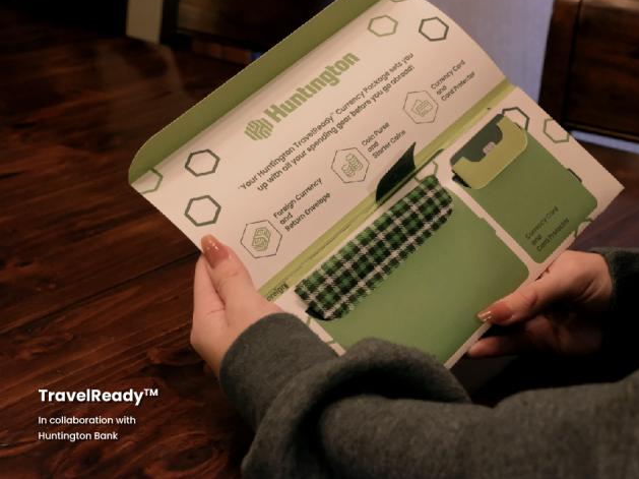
width of the green card case seen at (x=523, y=187)? Report lengths in metres.
0.067

Of the green card case seen at (x=523, y=187) and the checkered fabric pouch seen at (x=375, y=251), name the bigger one.
checkered fabric pouch

